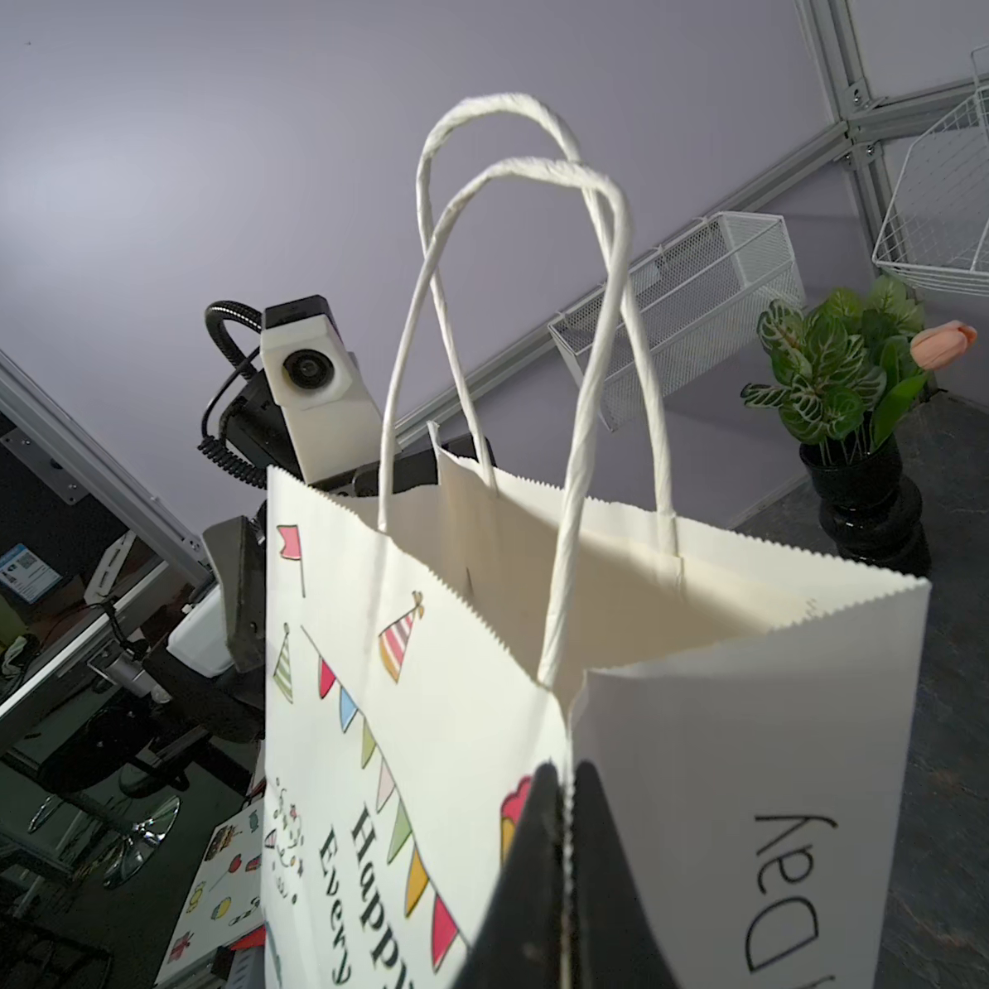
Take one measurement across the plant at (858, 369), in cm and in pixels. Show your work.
True size ≈ 15.6 cm
Opposite edges: (771, 304), (909, 408)
Apparent size = sqrt((909 - 771)^2 + (408 - 304)^2) = 173 px
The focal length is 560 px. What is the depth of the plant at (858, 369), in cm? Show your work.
Distance = focal length * true size / apparent size = 560 * 15.6 / 173 = 50.5 cm
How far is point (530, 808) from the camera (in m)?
0.081
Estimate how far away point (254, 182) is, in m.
0.621
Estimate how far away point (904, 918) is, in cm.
42.8
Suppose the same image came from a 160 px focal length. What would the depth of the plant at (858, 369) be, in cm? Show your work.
Distance = focal length * true size / apparent size = 160 * 15.6 / 173 = 14.4 cm
